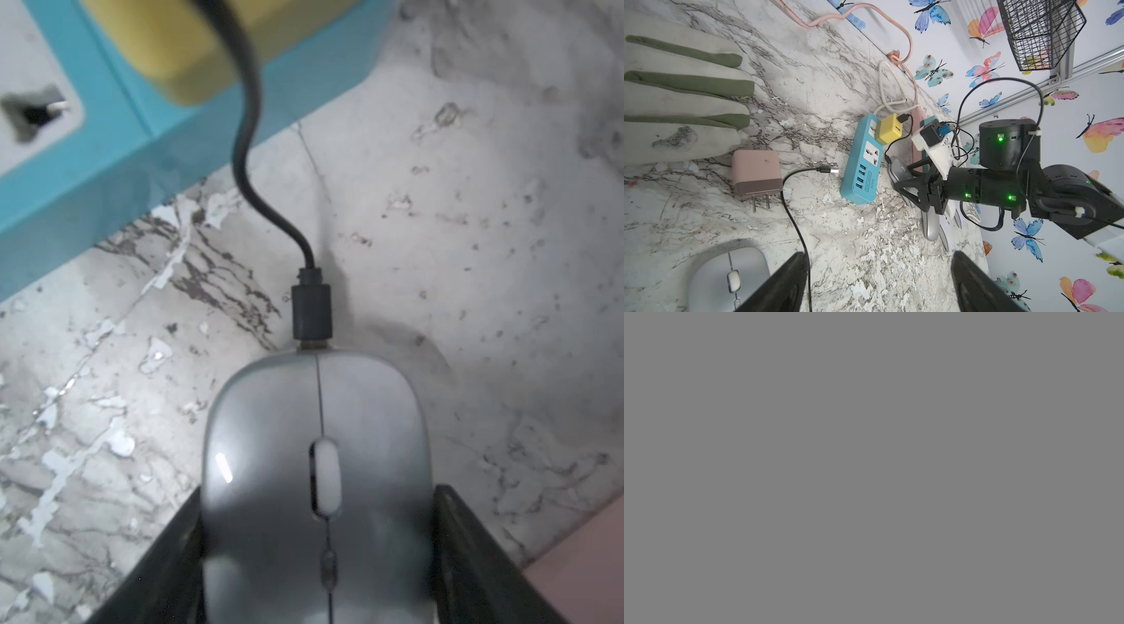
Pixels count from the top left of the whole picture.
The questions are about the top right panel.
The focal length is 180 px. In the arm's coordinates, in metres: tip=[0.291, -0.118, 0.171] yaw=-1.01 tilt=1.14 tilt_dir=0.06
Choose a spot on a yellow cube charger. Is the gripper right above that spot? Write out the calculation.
Yellow cube charger: pixel (890, 128)
Where the gripper would land: (774, 254)
Gap right in the picture: about 0.119 m
Gap up in the picture: about 0.180 m
Picture right, in the arm's axes = (cos(yaw), sin(yaw)) = (cos(-1.01), sin(-1.01)) = (0.532, -0.847)
Picture up, in the arm's axes = (-sin(yaw), cos(yaw)) = (0.847, 0.532)
Move = gap right * picture right + gap up * picture up = 0.119 * (0.532, -0.847) + 0.180 * (0.847, 0.532) = (0.216, -0.005) m
Goal = tip + move = (0.291, -0.118) + (0.216, -0.005) = (0.507, -0.123) m
Length of the move = sqrt(0.216^2 + (-0.005)^2) = 0.216 m
Lined up (within 0.02 m)? 0.216 >= 0.02, so no
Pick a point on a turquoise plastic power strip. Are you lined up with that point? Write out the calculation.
Turquoise plastic power strip: pixel (861, 173)
Where the gripper would land: (774, 254)
Gap right in the picture: about 0.098 m
Gap up in the picture: about 0.109 m
Picture right, in the arm's axes = (cos(yaw), sin(yaw)) = (cos(-1.01), sin(-1.01)) = (0.532, -0.847)
Picture up, in the arm's axes = (-sin(yaw), cos(yaw)) = (0.847, 0.532)
Move = gap right * picture right + gap up * picture up = 0.098 * (0.532, -0.847) + 0.109 * (0.847, 0.532) = (0.144, -0.025) m
Goal = tip + move = (0.291, -0.118) + (0.144, -0.025) = (0.435, -0.143) m
Length of the move = sqrt(0.144^2 + (-0.025)^2) = 0.146 m
Lined up (within 0.02 m)? 0.146 >= 0.02, so no
